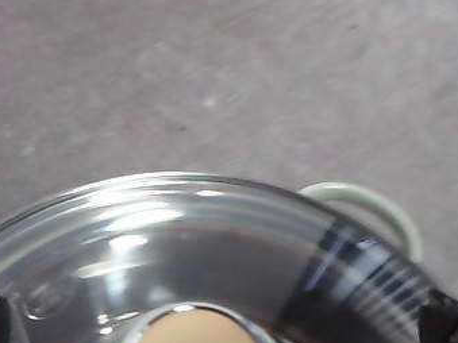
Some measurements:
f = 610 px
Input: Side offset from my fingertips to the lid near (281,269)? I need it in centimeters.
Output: 3.0 cm to the right, roughly.
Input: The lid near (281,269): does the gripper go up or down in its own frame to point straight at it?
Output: You'd move down.
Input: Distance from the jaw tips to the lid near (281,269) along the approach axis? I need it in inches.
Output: Around 5.5 in forward.
